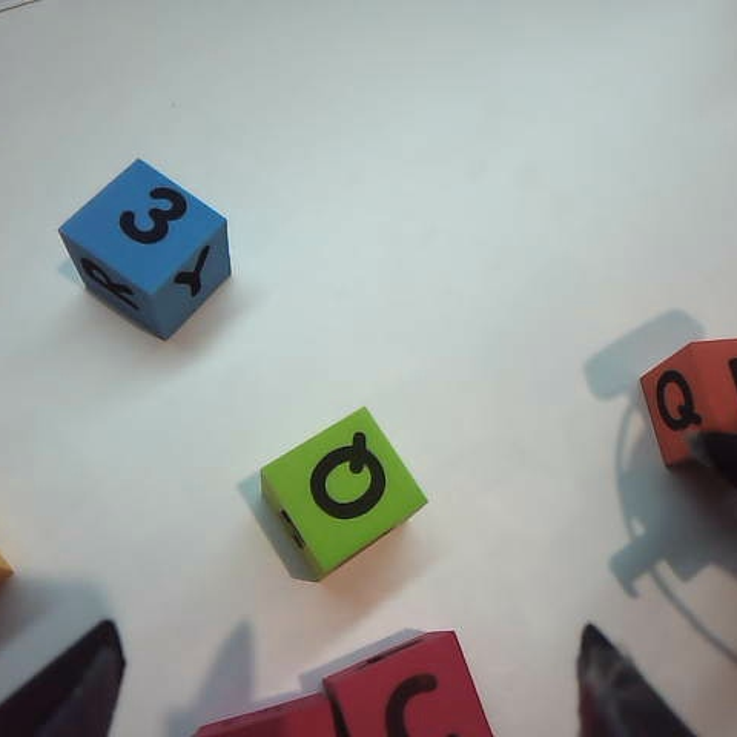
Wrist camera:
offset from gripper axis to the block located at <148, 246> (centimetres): left: 11.0, down: 2.2
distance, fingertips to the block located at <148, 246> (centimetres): 25.5
